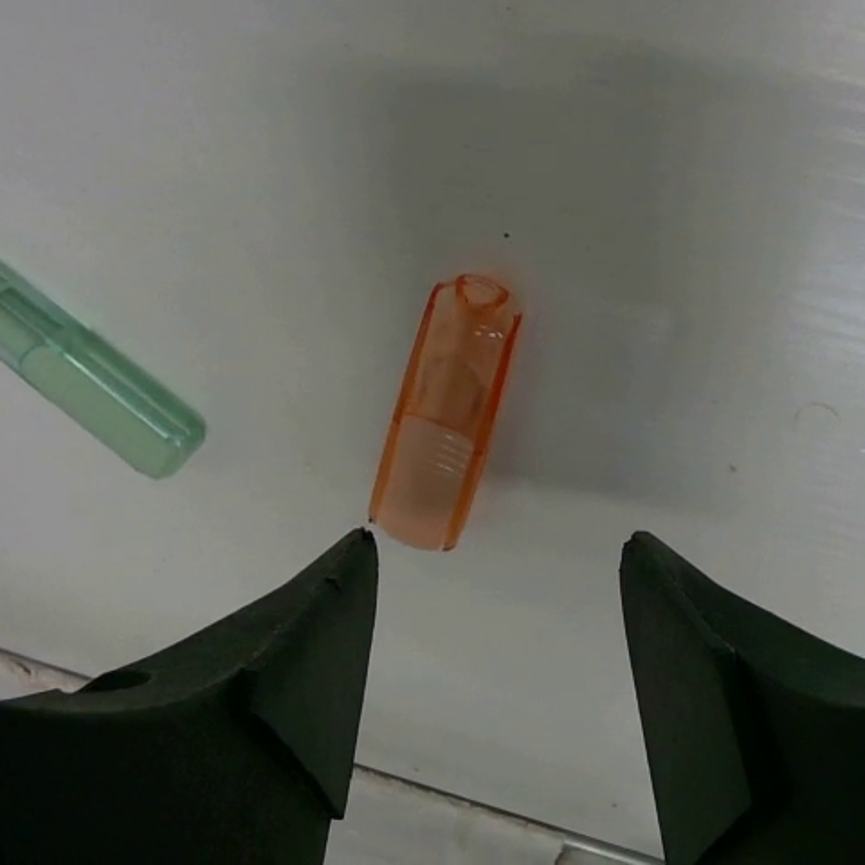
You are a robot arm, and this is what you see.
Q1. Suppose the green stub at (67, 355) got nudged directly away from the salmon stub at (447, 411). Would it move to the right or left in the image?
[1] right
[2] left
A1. 2

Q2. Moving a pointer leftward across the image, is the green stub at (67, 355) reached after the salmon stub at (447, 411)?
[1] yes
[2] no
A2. 1

